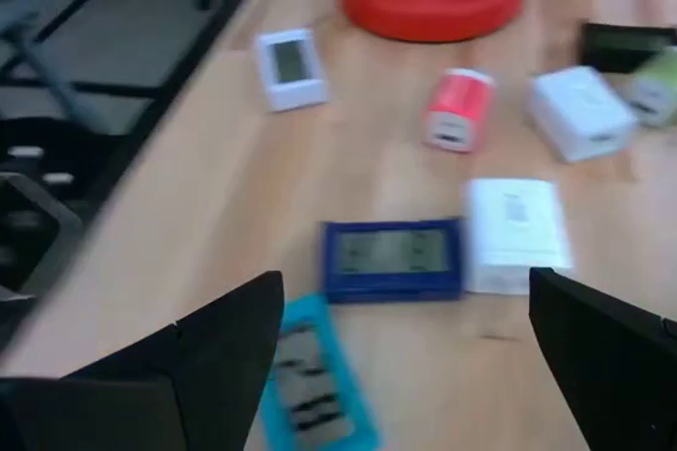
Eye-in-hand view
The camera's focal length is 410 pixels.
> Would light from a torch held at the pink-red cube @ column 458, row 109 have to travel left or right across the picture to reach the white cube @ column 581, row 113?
Right.
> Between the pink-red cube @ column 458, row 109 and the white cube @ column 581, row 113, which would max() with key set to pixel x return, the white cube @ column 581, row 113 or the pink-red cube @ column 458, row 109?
The white cube.
